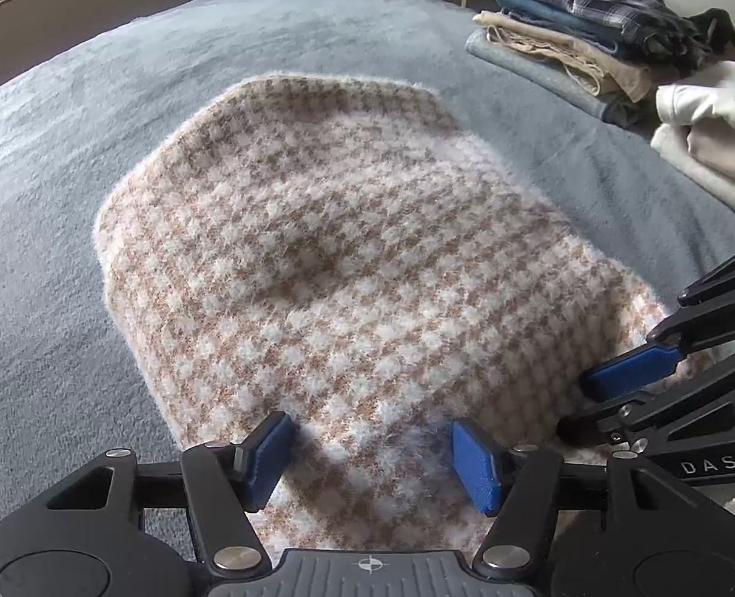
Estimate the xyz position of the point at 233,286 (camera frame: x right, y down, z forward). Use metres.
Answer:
(-0.055, -0.005, 0.183)

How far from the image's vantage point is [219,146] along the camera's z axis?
220 mm

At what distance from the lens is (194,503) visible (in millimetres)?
75

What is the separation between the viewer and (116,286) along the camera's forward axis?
0.20m

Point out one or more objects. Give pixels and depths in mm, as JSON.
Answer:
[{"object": "fuzzy tan-and-white houndstooth sweater", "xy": [346, 285], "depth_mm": 190}, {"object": "grey blanket", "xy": [6, 236], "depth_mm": 300}]

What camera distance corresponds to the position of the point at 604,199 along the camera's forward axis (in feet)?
1.11

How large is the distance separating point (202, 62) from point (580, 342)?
21.53 inches

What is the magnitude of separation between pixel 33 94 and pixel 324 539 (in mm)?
726

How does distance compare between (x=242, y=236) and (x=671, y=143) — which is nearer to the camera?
(x=242, y=236)

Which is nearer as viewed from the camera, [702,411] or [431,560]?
[431,560]

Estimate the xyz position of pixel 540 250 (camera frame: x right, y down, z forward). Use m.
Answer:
(0.084, -0.024, 0.209)

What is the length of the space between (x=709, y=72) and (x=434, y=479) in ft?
1.93

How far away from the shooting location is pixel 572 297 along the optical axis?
19.5cm

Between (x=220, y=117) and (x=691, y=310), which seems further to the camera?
(x=220, y=117)

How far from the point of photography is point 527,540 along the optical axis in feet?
0.21

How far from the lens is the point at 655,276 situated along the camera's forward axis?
28.6 centimetres

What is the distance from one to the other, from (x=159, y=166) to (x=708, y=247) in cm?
41.8

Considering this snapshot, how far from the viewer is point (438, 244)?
203 millimetres
